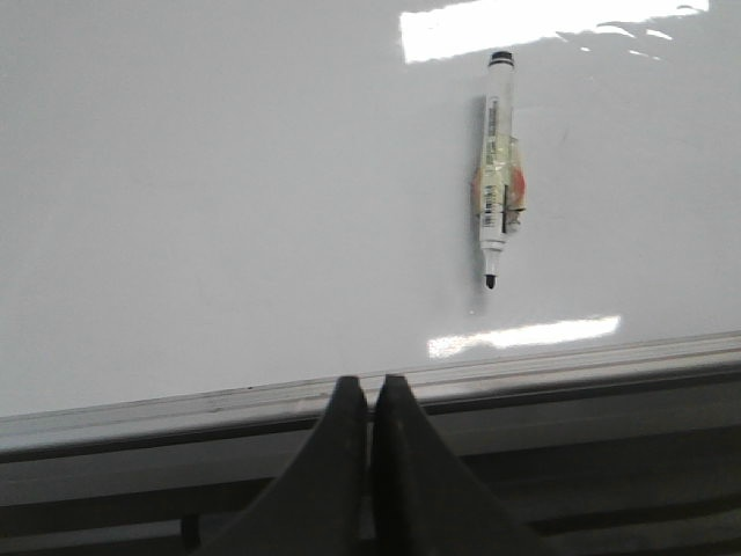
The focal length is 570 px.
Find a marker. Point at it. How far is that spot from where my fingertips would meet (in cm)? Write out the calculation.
Where the fingertips would meet: at (369, 417), depth ~ 11.6 cm
Marker: at (494, 168), depth ~ 31.8 cm
Ahead = object depth - fingertip depth = 31.8 - 11.6 = 20.2 cm
Right of the fingertips ~ 6.9 cm
Down from the fingertips ~ -8.1 cm
Distance = sqrt(ahead**2 + right**2 + down**2) = sqrt(20.2**2 + 6.9**2 + (-8.1)**2) = 22.8 cm
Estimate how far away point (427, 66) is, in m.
0.364
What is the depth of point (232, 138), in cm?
35.6
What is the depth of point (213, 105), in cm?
36.1
